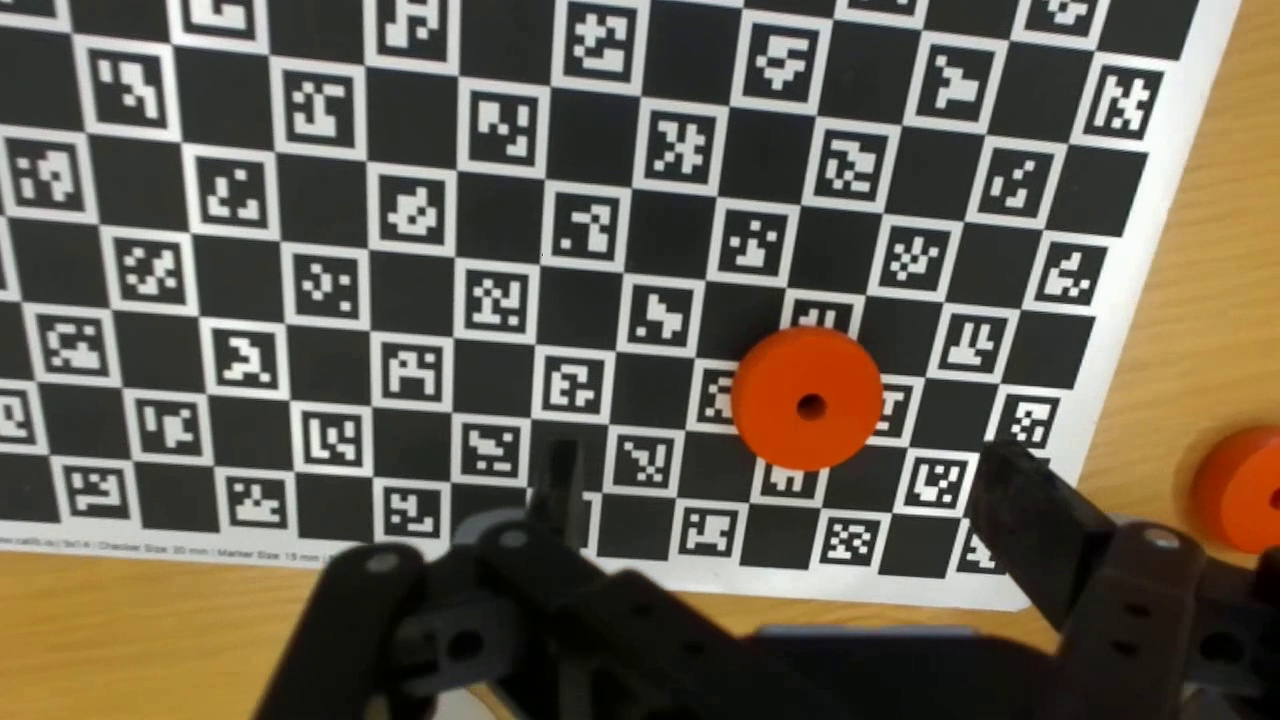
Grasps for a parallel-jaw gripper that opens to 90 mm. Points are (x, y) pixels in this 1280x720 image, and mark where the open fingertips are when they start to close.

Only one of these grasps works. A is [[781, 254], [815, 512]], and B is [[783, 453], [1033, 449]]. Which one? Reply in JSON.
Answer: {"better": "A", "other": "finger_hits_object"}

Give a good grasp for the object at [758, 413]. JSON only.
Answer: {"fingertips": [[701, 451], [903, 325]]}

